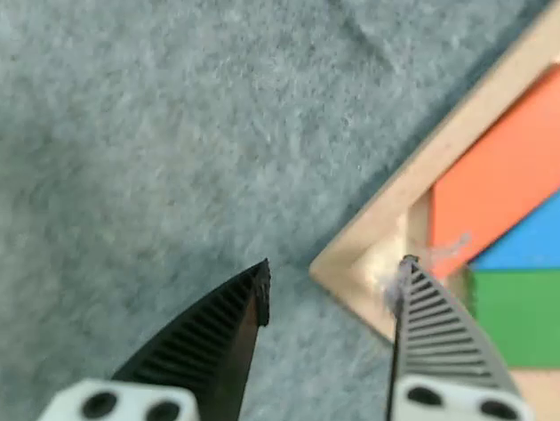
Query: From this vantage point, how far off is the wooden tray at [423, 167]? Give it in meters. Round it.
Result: That's 0.12 m.
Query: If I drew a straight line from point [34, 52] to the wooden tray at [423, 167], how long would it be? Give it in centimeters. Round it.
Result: My estimate is 14 cm.
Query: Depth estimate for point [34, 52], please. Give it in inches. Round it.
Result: Estimated at 6 in.
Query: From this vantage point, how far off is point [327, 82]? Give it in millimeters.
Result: The depth is 128 mm.
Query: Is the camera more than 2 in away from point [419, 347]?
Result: yes
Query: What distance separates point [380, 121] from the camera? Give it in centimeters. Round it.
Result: It's 13 cm away.
